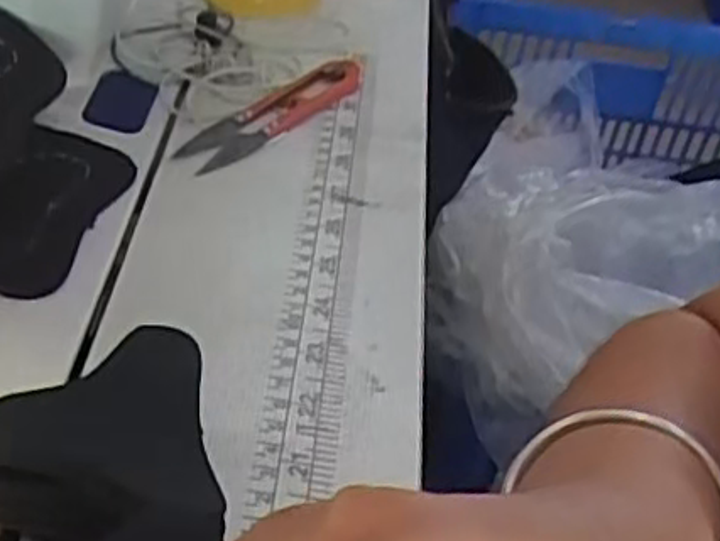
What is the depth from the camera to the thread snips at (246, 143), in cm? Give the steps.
Edges: (172, 160), (357, 60)
Real size across the line of sight ≈ 10.1 cm
Apparent size = sqrt((357 - 172)^2 + (160 - 60)^2) = 210 px
Focal length ≈ 1010 px
Depth = focal length * real size / apparent size = 1010 * 10.1 / 210 = 48.6 cm
